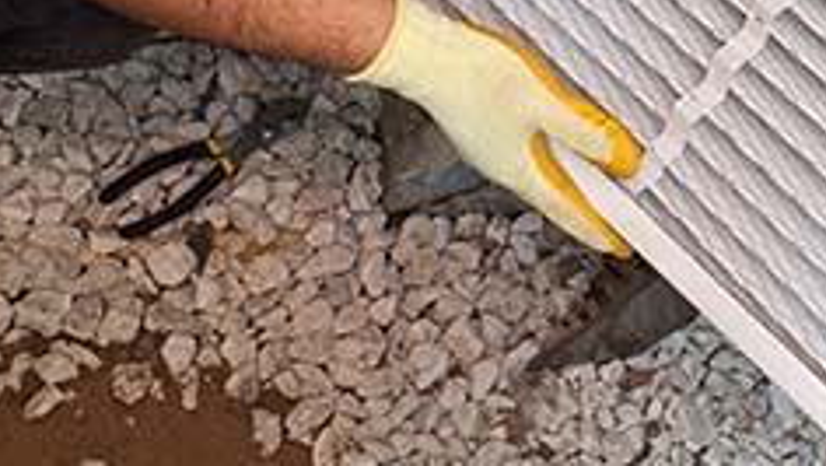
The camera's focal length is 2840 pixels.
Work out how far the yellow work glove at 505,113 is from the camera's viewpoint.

Around 179.5 cm.

